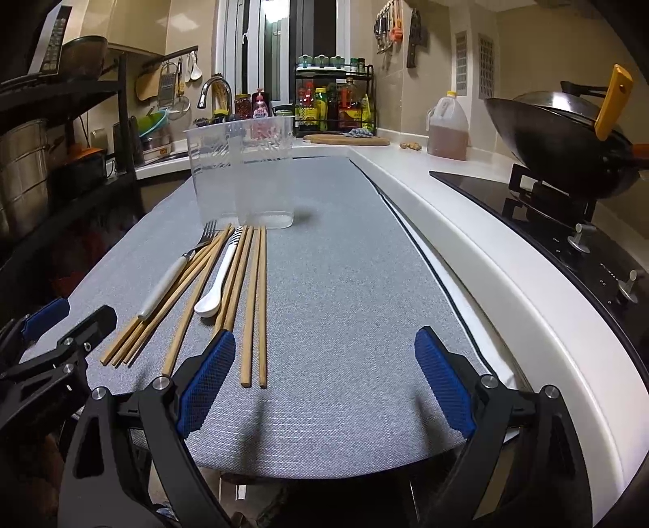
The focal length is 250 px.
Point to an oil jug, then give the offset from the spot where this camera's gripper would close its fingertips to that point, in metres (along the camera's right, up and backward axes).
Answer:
(446,126), offset (0.405, 0.497, -0.528)

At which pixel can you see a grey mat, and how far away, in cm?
(345, 284), 23.6 cm

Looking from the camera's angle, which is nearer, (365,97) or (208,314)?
(208,314)

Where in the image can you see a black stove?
[548,219]

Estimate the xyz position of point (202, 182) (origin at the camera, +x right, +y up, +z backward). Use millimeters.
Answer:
(-173, 118, -310)

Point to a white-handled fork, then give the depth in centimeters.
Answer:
[164, 284], 21.0 centimeters

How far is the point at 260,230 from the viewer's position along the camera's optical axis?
333 millimetres

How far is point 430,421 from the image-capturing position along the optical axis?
0.397 feet

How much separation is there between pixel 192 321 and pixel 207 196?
0.20m

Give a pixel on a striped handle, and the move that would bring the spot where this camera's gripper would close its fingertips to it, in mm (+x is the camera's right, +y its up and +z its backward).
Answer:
(219, 284), offset (-101, 18, -95)

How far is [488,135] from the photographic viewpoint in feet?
2.28

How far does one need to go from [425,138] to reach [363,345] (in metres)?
0.94

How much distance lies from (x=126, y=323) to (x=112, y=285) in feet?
0.29

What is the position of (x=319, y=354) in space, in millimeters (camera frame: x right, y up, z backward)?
(-3, -63, -170)

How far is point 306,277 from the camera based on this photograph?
246mm

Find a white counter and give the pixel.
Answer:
(467, 228)

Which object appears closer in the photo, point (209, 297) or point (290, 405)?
point (290, 405)

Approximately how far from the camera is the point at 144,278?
0.787 feet

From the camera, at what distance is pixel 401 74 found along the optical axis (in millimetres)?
709

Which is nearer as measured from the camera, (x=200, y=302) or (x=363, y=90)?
(x=200, y=302)

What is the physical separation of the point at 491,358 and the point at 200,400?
19.5cm

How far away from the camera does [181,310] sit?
203 mm

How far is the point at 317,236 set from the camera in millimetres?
321
